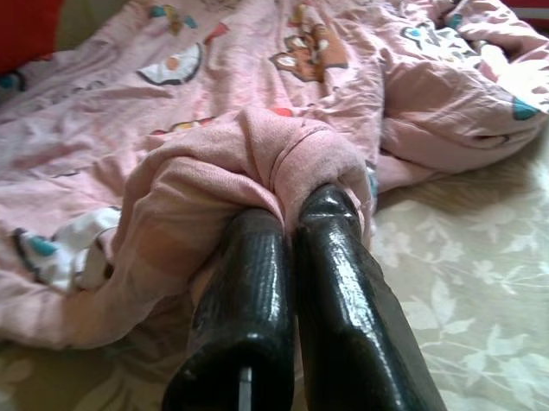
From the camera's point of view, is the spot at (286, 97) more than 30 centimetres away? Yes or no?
yes
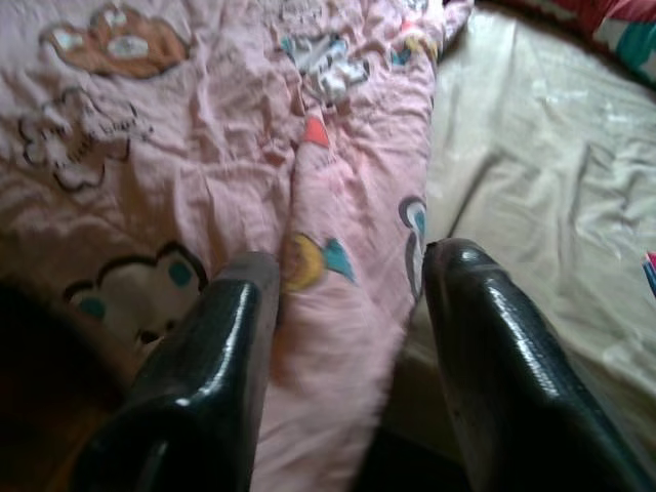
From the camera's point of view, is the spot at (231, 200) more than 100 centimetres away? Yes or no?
no
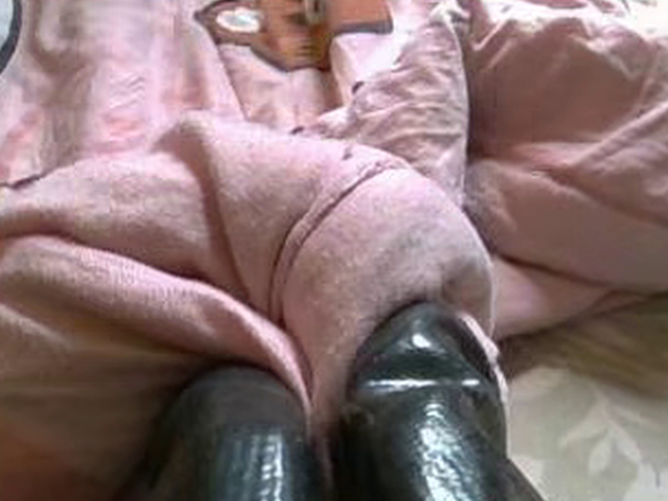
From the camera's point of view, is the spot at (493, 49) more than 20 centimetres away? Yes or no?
yes
